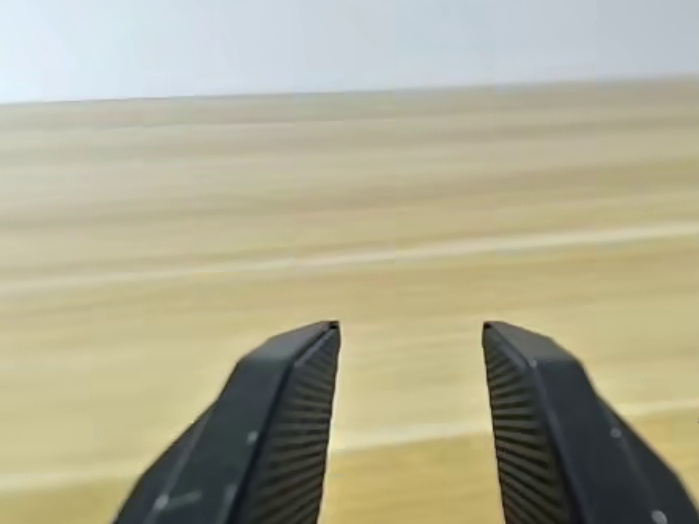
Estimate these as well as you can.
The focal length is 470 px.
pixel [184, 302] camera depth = 0.248 meters
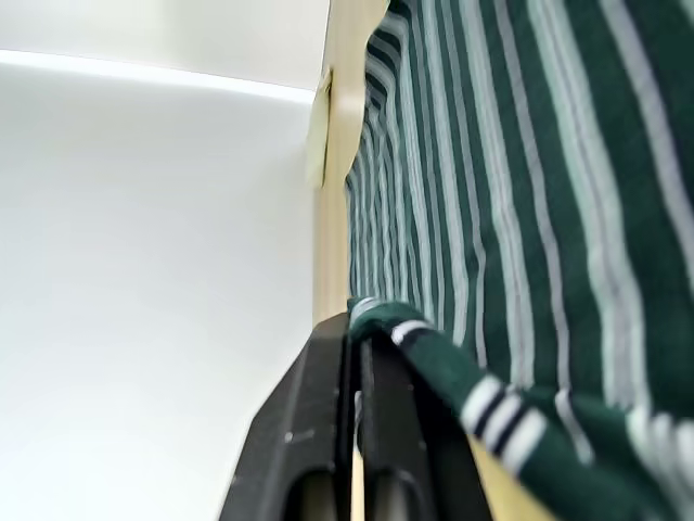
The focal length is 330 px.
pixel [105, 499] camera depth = 0.507 meters
